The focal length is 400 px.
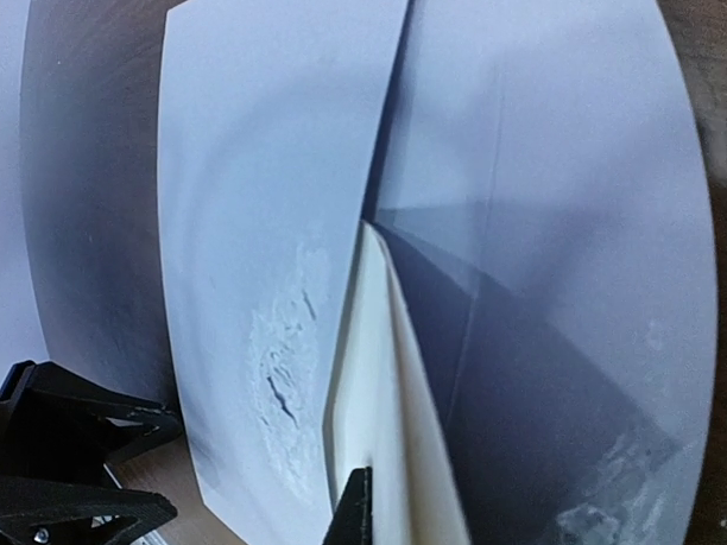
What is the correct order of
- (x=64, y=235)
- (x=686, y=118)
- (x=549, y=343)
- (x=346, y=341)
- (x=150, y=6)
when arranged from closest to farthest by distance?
(x=686, y=118)
(x=549, y=343)
(x=346, y=341)
(x=150, y=6)
(x=64, y=235)

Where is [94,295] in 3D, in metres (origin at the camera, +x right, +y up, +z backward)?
(-0.165, -0.014, -0.210)

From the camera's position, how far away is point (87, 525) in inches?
4.85

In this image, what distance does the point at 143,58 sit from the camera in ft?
0.41

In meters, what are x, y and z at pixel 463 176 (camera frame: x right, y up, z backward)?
(0.017, 0.016, -0.066)

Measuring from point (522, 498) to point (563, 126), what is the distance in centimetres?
7.2

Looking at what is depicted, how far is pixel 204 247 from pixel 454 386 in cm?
8.3

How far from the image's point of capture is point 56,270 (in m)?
0.28

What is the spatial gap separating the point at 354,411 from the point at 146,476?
24.8 centimetres

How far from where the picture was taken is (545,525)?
69 mm

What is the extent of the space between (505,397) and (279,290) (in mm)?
58

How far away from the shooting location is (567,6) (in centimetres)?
4.8

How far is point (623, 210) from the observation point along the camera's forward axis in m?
0.05

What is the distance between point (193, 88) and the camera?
10.7 cm

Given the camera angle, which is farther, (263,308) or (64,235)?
(64,235)

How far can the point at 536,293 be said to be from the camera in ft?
0.21

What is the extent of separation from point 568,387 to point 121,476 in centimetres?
40.9

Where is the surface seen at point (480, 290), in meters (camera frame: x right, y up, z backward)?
(0.020, -0.003, -0.068)

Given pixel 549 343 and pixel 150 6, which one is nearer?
pixel 549 343

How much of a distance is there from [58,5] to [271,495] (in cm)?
37.8

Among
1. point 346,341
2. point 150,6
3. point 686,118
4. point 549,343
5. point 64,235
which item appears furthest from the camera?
point 64,235

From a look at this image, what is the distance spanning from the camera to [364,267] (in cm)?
8.0

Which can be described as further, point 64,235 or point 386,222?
point 64,235
